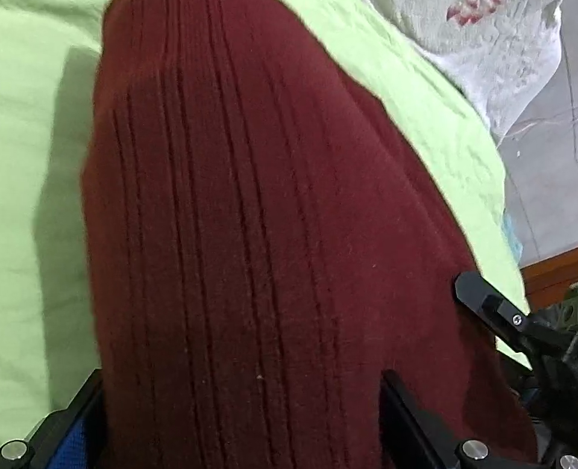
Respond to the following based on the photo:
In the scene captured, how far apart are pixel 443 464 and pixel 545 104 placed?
1.40 metres

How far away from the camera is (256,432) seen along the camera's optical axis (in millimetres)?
72

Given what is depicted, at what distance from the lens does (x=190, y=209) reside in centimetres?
8.4

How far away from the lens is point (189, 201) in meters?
0.08

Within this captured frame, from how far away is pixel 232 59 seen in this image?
3.82 inches

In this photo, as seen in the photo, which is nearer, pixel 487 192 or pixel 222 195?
pixel 222 195

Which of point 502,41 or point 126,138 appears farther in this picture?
point 502,41

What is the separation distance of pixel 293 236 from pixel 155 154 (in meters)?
0.04

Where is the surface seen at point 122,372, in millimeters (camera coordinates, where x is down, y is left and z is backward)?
(33, 40, -79)

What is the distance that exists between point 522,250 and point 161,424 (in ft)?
6.79

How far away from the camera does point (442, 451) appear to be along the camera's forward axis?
0.07m

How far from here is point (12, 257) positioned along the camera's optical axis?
96mm

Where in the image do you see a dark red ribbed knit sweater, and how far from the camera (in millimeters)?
[252, 260], 82 millimeters

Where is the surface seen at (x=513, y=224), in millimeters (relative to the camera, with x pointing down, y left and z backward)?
(-78, -1141, -1652)

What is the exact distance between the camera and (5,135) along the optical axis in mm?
101

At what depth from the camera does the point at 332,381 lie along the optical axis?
8.0cm

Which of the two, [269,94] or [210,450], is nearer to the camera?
[210,450]

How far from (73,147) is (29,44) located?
0.05 metres
